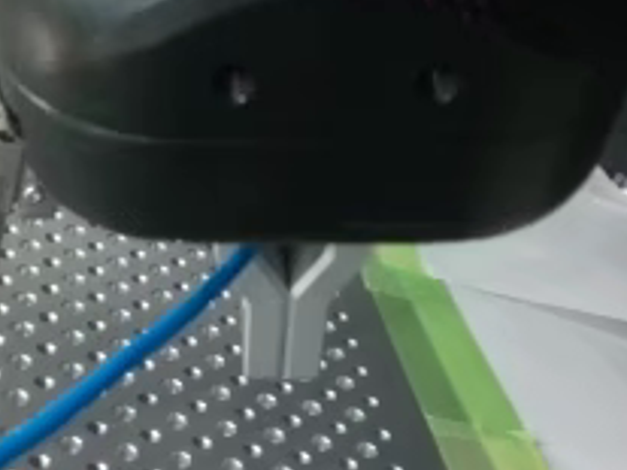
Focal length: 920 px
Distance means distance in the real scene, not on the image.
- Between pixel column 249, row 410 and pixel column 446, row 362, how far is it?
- ~0.122 m
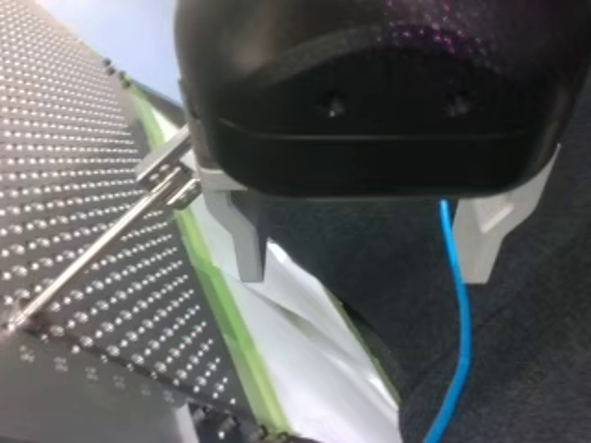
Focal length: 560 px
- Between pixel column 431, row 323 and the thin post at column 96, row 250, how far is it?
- ~0.738 m
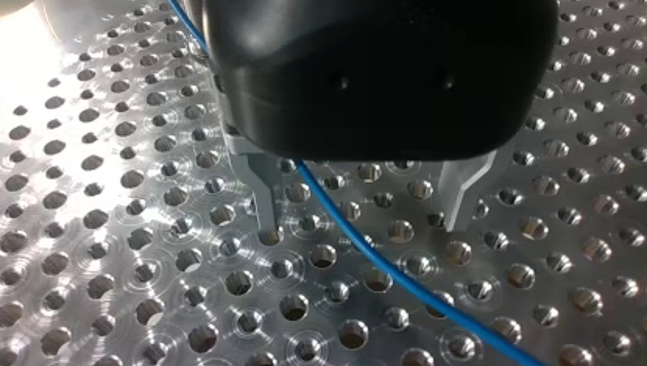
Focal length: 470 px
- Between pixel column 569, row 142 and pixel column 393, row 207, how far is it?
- ~0.077 m
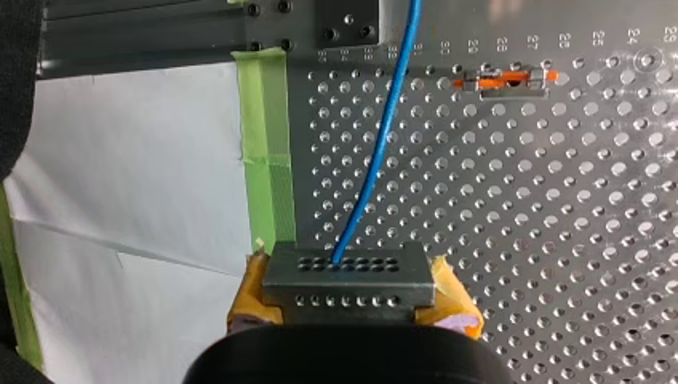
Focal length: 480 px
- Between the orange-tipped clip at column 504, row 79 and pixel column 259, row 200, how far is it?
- ~0.238 m
